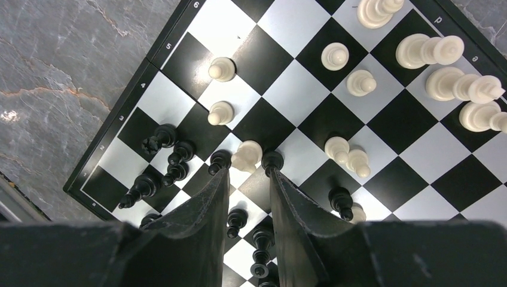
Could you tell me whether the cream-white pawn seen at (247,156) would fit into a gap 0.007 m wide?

No.

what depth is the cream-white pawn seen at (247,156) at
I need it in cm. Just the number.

17.2

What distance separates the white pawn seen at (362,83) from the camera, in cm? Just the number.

15.5

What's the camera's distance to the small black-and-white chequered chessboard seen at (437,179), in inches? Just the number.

6.8

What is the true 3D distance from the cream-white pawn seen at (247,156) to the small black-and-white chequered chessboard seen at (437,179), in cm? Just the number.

13.0

